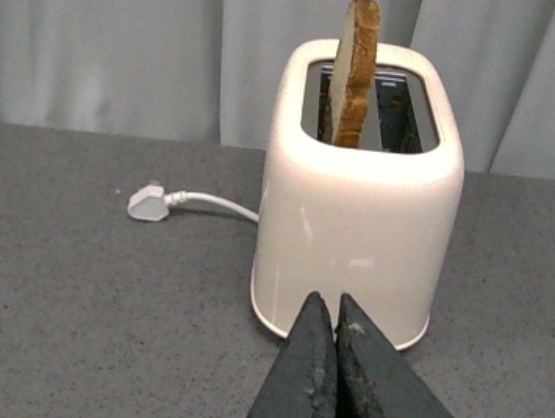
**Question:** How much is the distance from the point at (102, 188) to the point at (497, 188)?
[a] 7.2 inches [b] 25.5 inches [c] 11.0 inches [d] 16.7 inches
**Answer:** [d] 16.7 inches

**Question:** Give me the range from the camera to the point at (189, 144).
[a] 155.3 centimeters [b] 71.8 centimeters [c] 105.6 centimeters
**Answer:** [b] 71.8 centimeters

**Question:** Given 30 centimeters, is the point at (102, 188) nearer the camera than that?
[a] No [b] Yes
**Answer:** [a] No

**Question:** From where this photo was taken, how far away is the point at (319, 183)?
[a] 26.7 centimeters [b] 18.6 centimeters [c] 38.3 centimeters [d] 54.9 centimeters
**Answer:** [c] 38.3 centimeters

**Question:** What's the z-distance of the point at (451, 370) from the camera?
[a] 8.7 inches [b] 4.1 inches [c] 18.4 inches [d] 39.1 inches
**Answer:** [c] 18.4 inches

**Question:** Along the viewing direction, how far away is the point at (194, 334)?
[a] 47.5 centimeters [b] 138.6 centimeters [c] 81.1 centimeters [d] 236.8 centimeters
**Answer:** [a] 47.5 centimeters

